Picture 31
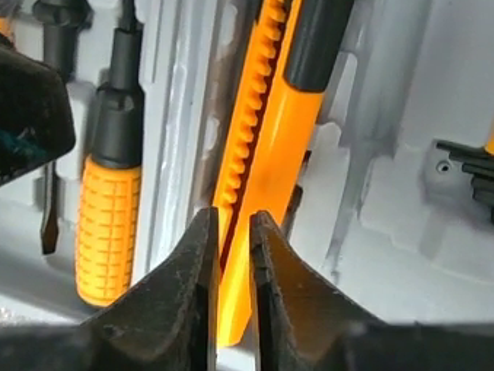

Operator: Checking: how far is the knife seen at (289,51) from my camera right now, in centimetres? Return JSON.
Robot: {"estimate_cm": 14.3}
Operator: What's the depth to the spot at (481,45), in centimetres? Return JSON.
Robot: {"estimate_cm": 14.0}
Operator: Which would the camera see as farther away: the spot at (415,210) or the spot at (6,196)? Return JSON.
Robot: {"estimate": "spot at (6,196)"}
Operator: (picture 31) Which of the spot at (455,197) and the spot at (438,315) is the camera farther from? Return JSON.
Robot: {"estimate": "spot at (438,315)"}
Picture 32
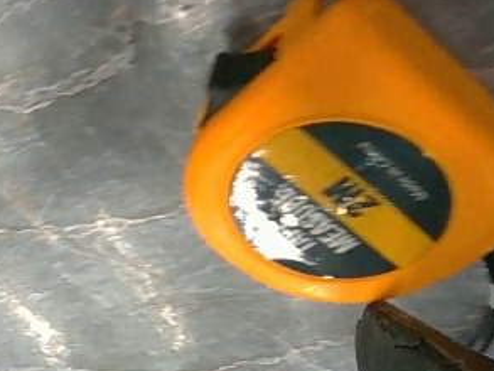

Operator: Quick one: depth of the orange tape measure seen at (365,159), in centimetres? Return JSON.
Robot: {"estimate_cm": 11.7}
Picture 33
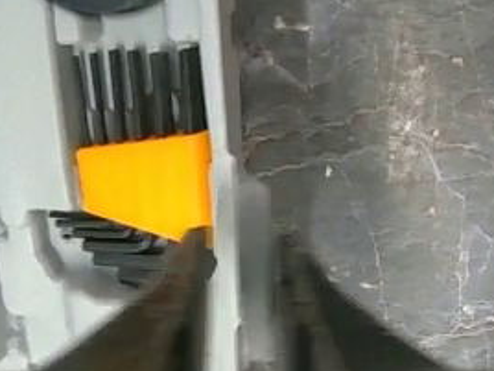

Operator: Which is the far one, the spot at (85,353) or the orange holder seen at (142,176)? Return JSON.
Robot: {"estimate": "orange holder seen at (142,176)"}
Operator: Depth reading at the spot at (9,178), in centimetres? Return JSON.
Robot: {"estimate_cm": 18.8}
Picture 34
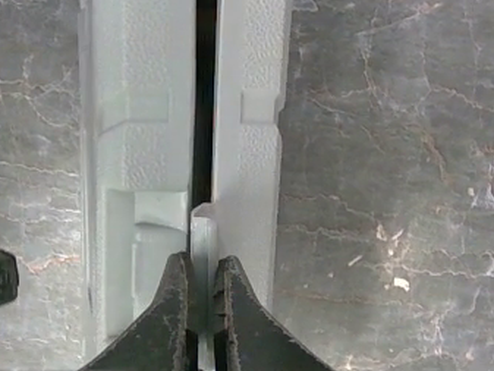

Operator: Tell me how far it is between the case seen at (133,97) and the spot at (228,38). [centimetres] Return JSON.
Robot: {"estimate_cm": 2.9}
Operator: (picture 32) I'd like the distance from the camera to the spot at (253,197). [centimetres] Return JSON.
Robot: {"estimate_cm": 12.7}
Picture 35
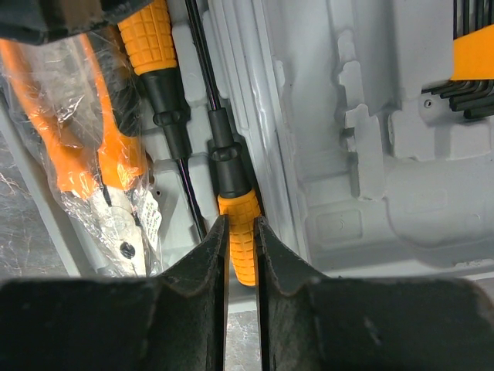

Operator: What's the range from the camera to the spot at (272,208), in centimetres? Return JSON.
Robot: {"estimate_cm": 15.4}
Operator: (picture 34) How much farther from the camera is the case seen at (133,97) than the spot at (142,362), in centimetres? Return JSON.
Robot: {"estimate_cm": 6.4}
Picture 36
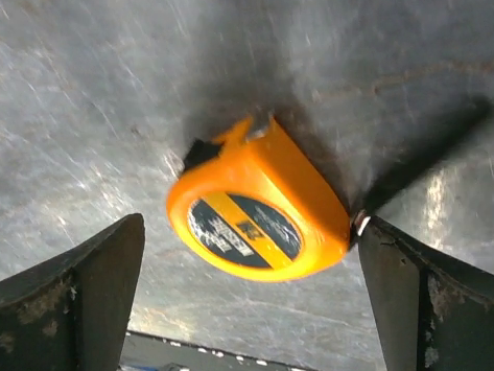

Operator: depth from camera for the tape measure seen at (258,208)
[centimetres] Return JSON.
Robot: {"estimate_cm": 13.0}
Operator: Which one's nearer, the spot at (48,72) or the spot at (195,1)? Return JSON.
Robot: {"estimate": "spot at (195,1)"}
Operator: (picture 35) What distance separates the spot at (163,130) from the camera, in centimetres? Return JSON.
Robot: {"estimate_cm": 14.6}
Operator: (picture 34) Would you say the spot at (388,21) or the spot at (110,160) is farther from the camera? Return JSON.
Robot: {"estimate": "spot at (388,21)"}
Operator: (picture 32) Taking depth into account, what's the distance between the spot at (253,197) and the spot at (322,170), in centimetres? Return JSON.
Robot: {"estimate_cm": 1.5}
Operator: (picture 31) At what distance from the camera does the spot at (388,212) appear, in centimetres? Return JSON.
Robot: {"estimate_cm": 16.5}
